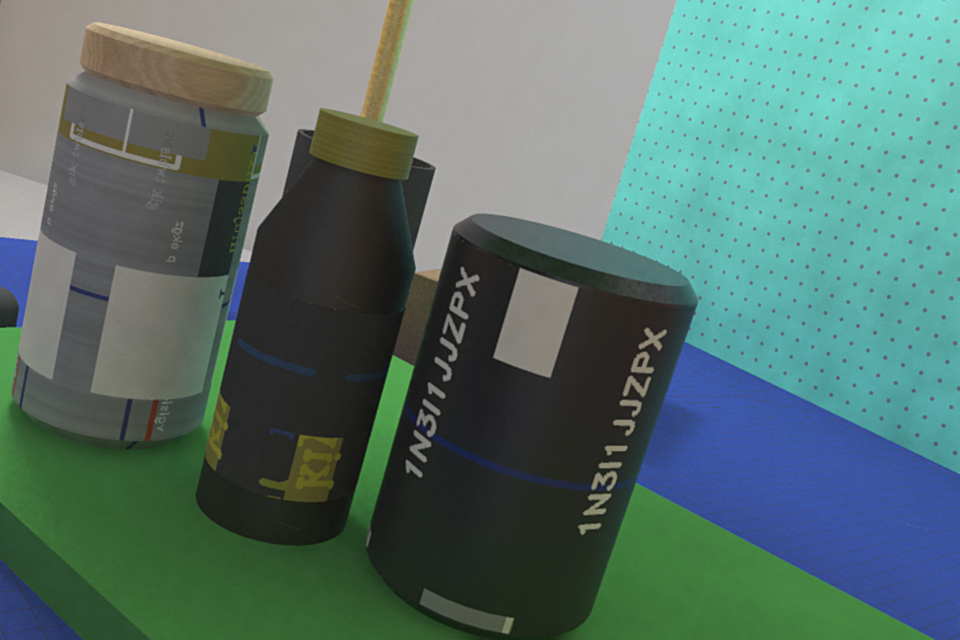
The distance between the camera and the jar @ (140, 239) comes out to 30 cm.
Relative to the camera, the surface at (226, 331) sits at a depth of 48 cm.
The bottle @ (313, 339) appears at a camera distance of 28 cm.
The image puts the surface at (772, 542) at a depth of 46 cm.
Measured in 3D, the distance from the bottle @ (313, 339) to the jar @ (140, 239) is 7 cm.
Of the surface at (550, 518) and the surface at (789, 79), the more distant from the viewpoint is the surface at (789, 79).
